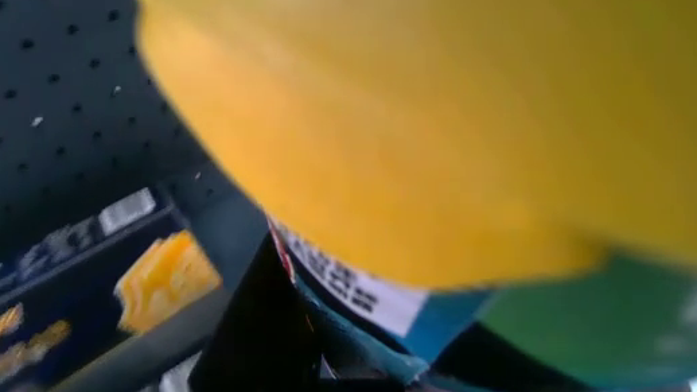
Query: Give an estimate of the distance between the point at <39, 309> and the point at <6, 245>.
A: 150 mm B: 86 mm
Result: B
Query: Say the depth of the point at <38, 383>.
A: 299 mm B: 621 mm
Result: A
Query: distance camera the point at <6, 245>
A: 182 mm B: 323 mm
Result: B
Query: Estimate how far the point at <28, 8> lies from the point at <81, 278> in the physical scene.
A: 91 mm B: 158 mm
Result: B
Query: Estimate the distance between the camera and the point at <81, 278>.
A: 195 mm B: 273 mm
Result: B
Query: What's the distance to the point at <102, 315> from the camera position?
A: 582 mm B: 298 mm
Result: B
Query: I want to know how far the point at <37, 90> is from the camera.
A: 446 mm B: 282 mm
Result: B
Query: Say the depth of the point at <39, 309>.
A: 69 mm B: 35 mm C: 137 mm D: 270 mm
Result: D
